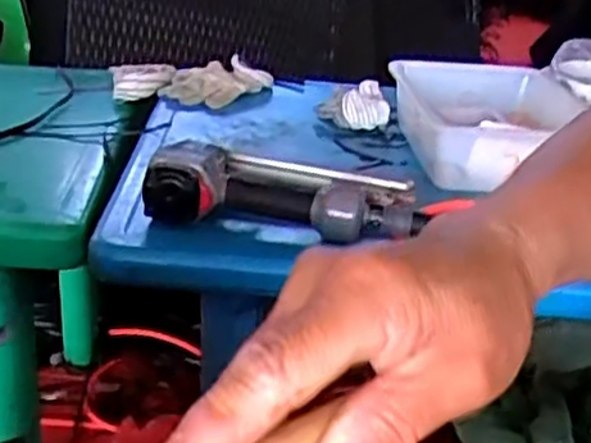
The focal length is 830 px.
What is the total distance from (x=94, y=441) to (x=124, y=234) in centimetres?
64.2

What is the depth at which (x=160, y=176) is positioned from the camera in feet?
2.43

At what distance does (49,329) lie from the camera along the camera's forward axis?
59.44 inches

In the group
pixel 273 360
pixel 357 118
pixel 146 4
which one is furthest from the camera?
pixel 146 4

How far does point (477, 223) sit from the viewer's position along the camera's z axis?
28.0 centimetres

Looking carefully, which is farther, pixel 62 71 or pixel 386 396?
pixel 62 71

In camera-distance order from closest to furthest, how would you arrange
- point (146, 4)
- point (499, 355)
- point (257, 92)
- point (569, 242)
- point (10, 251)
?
point (499, 355) → point (569, 242) → point (10, 251) → point (257, 92) → point (146, 4)

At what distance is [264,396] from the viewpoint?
0.21 m

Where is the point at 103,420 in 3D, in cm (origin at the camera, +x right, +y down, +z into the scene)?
(-29.9, 31.0, 128.7)

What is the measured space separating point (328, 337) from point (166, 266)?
520mm

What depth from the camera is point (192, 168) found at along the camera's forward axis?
75.6cm

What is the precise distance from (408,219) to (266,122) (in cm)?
39.1

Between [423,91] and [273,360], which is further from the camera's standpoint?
[423,91]

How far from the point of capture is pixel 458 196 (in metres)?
0.86

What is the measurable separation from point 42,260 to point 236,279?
0.20 metres

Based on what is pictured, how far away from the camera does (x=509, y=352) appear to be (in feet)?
0.80

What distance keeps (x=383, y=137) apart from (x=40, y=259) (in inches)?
18.43

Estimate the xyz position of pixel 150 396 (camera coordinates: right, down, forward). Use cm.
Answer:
(-23.5, 28.4, 134.4)

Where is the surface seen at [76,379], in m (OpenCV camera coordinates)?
(-0.368, 0.266, 1.390)

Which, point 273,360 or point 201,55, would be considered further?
point 201,55

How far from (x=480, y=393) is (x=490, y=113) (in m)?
0.87

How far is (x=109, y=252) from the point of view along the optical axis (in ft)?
2.37

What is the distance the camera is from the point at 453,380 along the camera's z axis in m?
0.24
